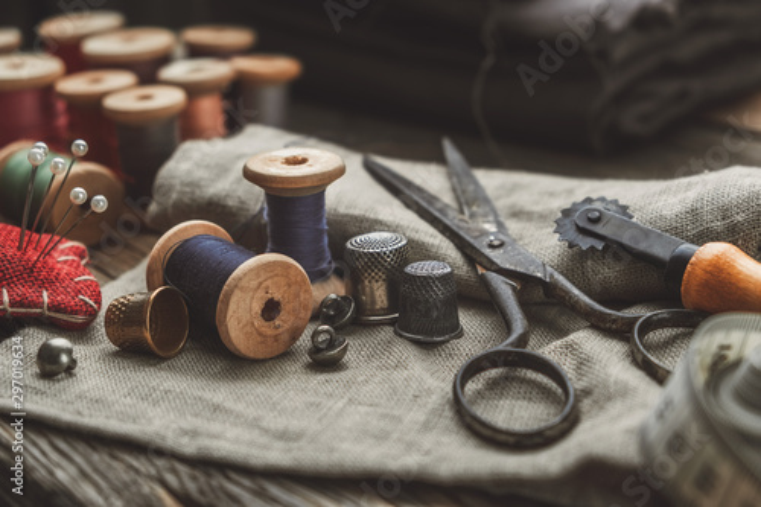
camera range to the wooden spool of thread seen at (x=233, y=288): 357 mm.
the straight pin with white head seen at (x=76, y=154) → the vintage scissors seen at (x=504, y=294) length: 139 mm.
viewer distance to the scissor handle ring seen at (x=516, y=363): 348 mm.
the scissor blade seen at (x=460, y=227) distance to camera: 403 mm.
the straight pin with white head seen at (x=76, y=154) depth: 378 mm.
